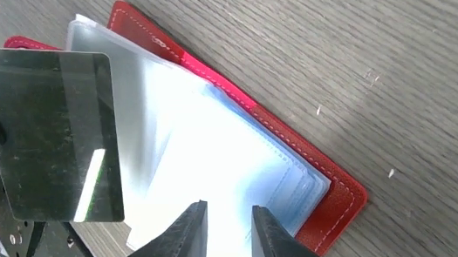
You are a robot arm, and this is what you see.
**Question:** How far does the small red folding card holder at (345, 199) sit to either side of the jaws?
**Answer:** right: 4.4 cm

